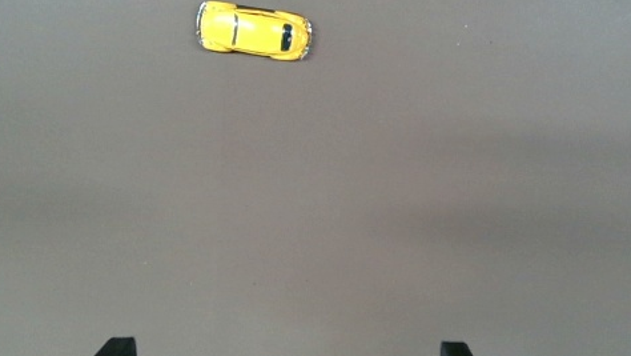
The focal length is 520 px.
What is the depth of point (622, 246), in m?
0.588
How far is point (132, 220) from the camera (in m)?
0.580
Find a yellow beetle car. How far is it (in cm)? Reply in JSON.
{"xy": [274, 35], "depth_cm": 49.3}
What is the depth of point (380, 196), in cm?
57.2
